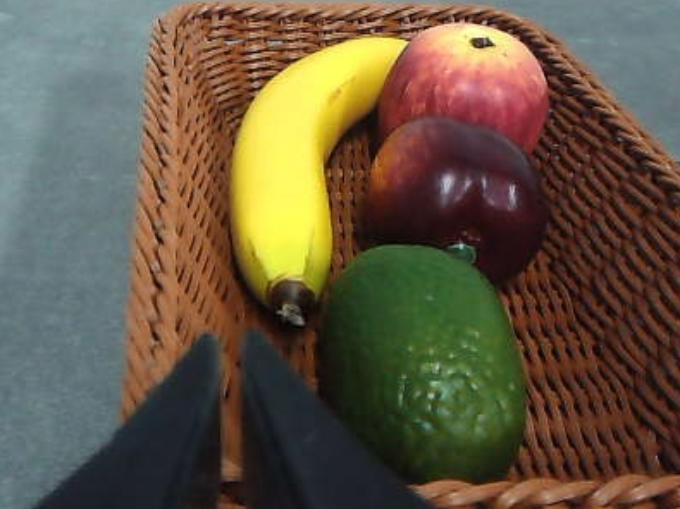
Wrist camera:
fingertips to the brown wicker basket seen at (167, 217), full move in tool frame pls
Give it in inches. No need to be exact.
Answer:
left by 1 inch, down by 1 inch, forward by 5 inches
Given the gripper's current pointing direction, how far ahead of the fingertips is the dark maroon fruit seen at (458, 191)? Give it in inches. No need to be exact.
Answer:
6 inches
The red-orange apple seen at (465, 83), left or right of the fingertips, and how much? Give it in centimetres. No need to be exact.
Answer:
right by 9 centimetres
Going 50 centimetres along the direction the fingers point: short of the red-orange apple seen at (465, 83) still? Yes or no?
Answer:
no
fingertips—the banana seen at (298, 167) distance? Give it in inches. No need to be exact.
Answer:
7 inches
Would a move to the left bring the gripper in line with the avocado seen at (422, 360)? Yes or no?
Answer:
no
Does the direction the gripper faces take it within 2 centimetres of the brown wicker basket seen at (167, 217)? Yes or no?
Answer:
no
